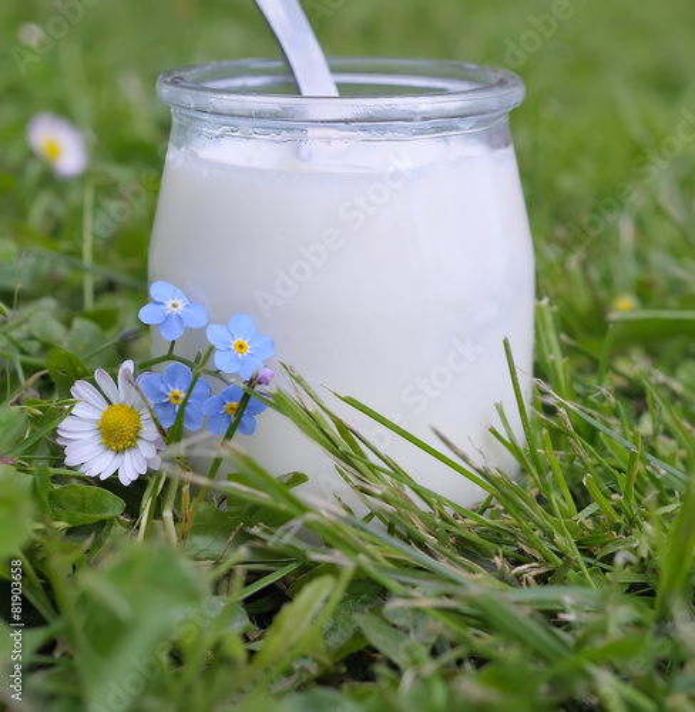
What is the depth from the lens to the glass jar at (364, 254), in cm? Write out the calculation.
Opposite edges: (462, 63), (462, 506)
Real size parallel to the image plane ≈ 7.1 cm
Apparent size = 506 - 63 = 443 px
Focal length ≈ 1870 px
Depth = focal length · real size / apparent size = 1870 · 7.1 / 443 = 30.0 cm
